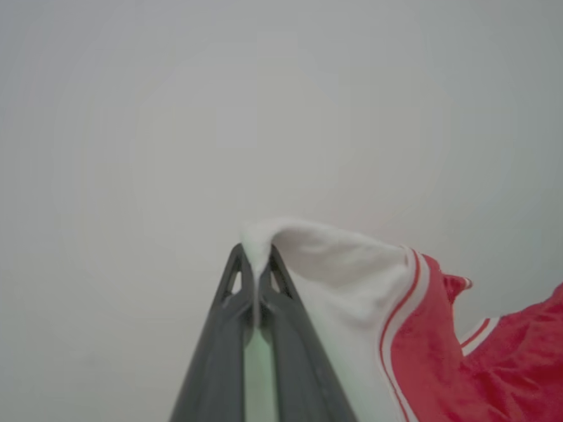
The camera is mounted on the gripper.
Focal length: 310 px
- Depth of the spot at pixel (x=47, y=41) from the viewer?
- 294 millimeters
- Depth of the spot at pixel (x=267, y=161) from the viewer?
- 363 millimeters
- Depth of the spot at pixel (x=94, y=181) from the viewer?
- 312 millimeters
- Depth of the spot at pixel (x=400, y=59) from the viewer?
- 386 millimeters
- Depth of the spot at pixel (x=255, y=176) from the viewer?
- 360 millimeters
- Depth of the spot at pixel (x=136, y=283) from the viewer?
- 321 millimeters
